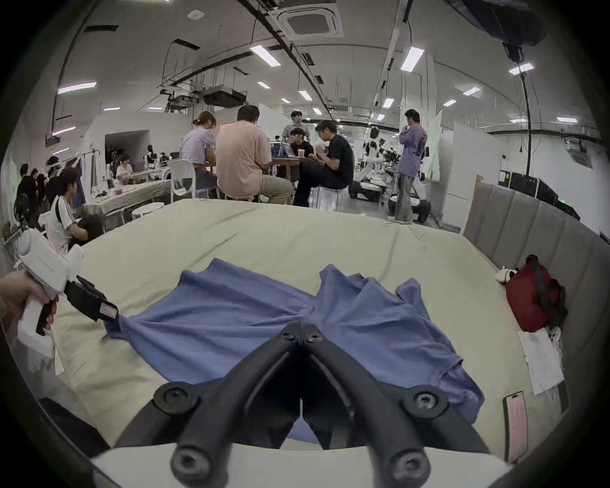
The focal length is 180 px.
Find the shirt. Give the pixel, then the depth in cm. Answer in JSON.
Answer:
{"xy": [224, 317], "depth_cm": 30.1}

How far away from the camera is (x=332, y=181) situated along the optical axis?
1.843 metres

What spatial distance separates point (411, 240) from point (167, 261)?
2.991 feet

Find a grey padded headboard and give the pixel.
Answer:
(528,225)

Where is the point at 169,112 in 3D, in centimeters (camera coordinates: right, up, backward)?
(-512.5, 499.3, -433.2)

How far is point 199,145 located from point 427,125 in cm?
579.1

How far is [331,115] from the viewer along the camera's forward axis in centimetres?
663.2

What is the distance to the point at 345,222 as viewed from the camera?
828mm

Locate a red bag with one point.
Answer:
(532, 296)

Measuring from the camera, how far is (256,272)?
448mm

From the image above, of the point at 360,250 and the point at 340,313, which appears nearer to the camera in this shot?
the point at 340,313

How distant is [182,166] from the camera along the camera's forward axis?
136.6 cm

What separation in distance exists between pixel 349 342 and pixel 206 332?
24.6 cm

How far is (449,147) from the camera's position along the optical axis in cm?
212.0

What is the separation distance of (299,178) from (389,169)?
206.7 centimetres

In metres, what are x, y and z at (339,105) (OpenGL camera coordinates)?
(1.509, 6.030, -6.258)

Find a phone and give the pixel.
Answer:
(516, 425)

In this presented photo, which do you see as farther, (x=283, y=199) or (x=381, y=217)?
(x=381, y=217)

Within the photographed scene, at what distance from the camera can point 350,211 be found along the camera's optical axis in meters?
2.765

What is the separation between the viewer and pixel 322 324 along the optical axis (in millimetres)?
311

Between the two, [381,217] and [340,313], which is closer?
[340,313]
